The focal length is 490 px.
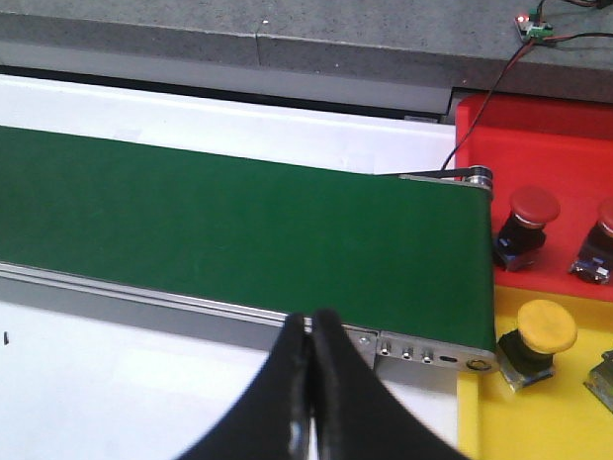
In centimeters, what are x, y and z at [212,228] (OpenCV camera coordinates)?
(-7.6, -0.2, 39.4)

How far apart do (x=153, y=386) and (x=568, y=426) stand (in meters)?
0.310

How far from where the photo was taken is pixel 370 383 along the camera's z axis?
0.082 meters

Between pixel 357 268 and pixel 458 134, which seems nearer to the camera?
pixel 357 268

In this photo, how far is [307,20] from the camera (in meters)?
0.545

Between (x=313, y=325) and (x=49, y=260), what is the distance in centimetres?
33.7

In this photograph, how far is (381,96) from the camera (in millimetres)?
572

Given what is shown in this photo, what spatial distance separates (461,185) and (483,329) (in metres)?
0.135

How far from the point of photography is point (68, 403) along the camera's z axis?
0.381 meters

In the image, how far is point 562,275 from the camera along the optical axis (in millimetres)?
437

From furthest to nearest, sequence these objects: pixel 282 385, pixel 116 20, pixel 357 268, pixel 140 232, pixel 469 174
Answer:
pixel 116 20, pixel 469 174, pixel 140 232, pixel 357 268, pixel 282 385

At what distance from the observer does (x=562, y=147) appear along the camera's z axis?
539mm

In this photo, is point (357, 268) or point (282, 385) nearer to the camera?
point (282, 385)

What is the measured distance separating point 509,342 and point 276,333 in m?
0.176

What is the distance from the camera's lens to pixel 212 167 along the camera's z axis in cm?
43.7

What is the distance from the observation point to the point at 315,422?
0.098m

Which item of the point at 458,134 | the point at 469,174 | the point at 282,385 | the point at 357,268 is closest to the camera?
the point at 282,385

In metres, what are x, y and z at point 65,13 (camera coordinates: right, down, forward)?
(-0.279, -0.251, 0.563)

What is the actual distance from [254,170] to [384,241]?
135mm

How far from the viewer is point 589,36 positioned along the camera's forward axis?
491 mm

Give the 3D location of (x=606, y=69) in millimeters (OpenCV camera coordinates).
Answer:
(292, -156, 475)

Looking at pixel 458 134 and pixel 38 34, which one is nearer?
pixel 458 134

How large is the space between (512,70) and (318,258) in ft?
0.978
